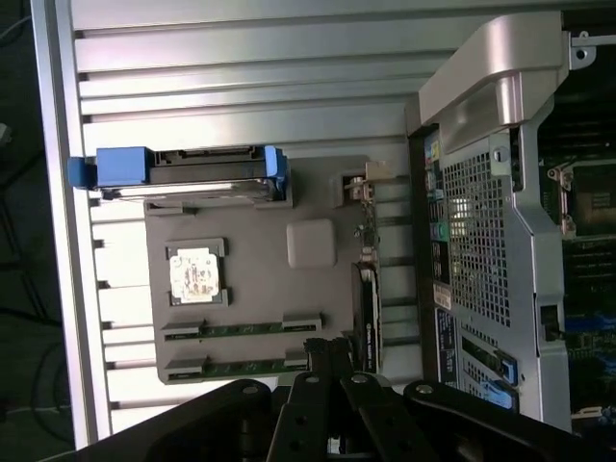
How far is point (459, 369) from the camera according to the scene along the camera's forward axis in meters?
0.35

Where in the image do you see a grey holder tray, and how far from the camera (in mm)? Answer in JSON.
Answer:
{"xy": [240, 221], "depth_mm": 359}

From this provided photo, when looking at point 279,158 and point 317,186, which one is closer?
point 279,158

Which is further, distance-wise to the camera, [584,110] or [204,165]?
[584,110]

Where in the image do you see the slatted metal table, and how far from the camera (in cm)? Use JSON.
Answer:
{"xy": [240, 87], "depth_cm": 36.4}

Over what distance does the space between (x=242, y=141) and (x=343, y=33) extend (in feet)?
0.47

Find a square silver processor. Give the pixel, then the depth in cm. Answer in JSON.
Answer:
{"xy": [198, 274], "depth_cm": 34.6}

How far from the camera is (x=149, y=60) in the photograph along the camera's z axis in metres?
0.36

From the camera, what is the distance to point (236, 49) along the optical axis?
363 millimetres

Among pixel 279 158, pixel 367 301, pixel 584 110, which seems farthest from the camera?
pixel 584 110

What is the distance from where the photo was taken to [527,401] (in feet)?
0.71

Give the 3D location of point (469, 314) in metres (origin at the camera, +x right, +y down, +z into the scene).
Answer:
(0.123, 0.060, 0.287)

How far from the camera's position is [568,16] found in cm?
19.9

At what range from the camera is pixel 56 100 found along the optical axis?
360 mm

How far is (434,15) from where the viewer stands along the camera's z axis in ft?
1.20

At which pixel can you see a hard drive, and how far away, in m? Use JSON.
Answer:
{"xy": [178, 177], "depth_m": 0.211}

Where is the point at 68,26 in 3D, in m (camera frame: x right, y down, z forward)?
(-0.228, -0.200, 0.358)

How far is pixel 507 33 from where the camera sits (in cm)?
20.1

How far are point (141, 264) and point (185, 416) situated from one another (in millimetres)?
309

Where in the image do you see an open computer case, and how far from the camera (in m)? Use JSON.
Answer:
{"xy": [481, 95], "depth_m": 0.232}

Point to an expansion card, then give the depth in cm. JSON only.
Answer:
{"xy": [366, 307], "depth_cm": 29.2}

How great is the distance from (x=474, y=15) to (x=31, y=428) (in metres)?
1.59

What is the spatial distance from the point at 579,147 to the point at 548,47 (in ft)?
0.66
